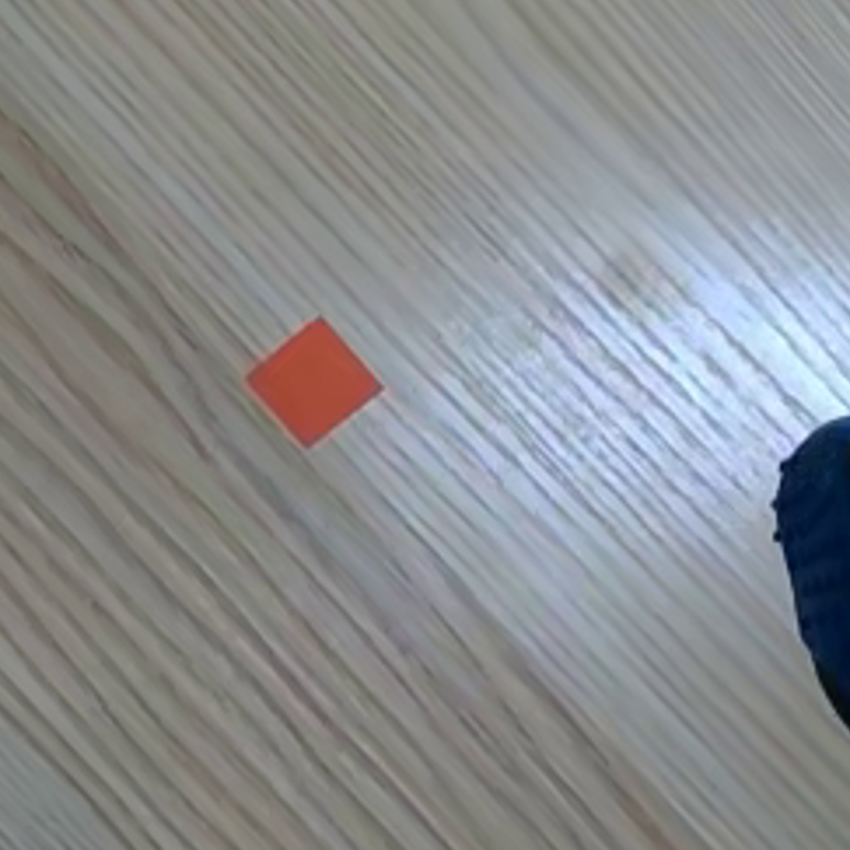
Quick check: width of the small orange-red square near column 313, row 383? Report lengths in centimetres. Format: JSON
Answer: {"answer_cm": 1.9}
